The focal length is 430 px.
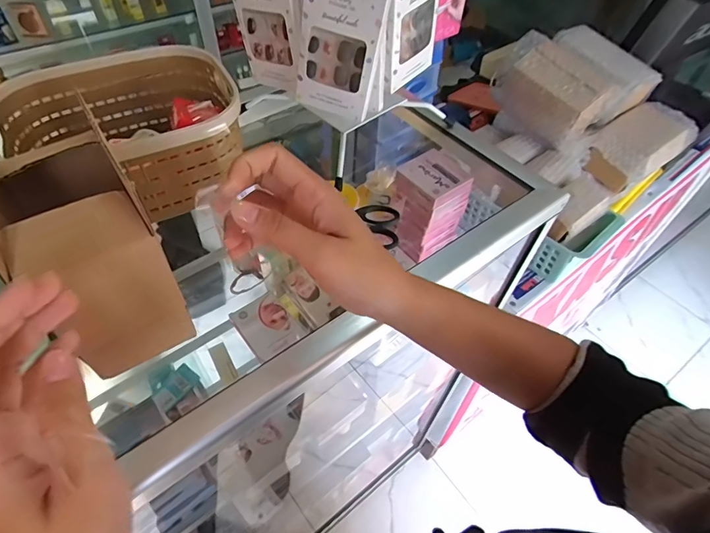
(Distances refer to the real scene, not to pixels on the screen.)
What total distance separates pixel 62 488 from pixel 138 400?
0.661 metres

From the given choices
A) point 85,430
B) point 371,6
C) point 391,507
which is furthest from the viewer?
point 391,507

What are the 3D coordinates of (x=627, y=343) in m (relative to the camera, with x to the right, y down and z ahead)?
(0.980, 0.277, 1.587)

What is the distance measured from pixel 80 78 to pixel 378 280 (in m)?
0.396

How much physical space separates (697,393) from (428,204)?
1.463 metres

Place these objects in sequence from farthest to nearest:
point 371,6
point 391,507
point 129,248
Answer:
1. point 391,507
2. point 371,6
3. point 129,248

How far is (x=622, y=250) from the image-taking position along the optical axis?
93.5 centimetres

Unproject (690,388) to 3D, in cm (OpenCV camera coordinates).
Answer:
(111.7, 40.5, 147.3)

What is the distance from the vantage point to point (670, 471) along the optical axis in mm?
256

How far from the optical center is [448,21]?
2.152 ft

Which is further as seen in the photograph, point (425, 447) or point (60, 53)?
point (60, 53)

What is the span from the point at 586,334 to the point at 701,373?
0.376 m

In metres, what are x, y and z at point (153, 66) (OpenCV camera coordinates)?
(-0.215, -0.213, 0.451)

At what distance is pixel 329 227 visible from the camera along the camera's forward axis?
9.55 inches

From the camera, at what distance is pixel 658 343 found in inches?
64.16

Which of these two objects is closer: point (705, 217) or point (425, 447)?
point (425, 447)

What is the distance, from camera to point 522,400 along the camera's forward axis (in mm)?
354

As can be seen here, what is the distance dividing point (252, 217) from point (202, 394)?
0.617 m

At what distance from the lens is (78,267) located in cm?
24.9

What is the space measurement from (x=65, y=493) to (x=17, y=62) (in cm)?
181.0

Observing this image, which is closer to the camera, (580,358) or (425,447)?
(580,358)

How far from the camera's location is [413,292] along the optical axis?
0.881 feet

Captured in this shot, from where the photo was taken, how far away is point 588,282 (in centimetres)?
91.1
